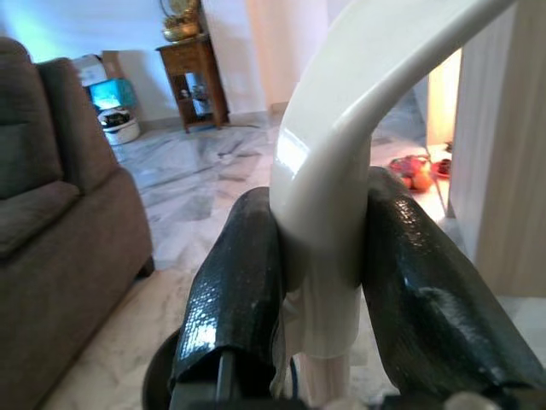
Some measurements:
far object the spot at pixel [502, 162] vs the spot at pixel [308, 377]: spot at pixel [502, 162]
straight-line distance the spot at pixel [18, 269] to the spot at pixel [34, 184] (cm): 23.4
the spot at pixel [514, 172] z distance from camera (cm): 82.0
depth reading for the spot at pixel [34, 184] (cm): 92.7
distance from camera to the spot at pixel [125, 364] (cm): 107.3
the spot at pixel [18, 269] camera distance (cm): 82.5
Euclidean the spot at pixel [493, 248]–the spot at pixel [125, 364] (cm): 112.8
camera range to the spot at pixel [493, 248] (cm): 93.0
